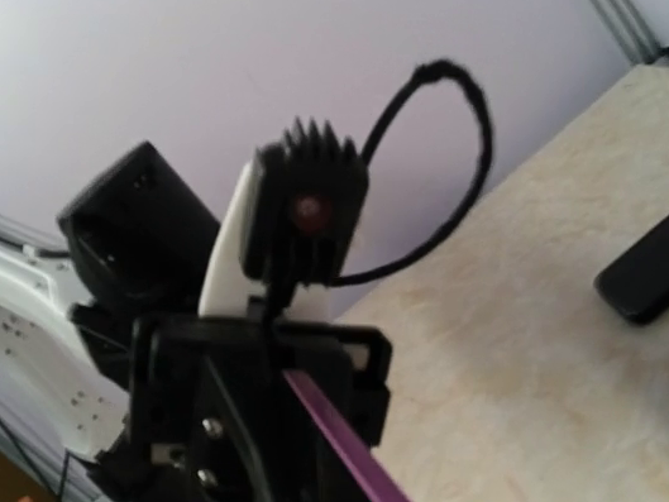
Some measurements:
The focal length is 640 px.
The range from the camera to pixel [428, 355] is 61.6 centimeters.
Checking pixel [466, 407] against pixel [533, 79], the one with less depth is pixel [466, 407].
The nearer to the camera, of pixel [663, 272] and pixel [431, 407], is pixel [663, 272].
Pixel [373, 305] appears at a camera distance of 78.5 centimeters.
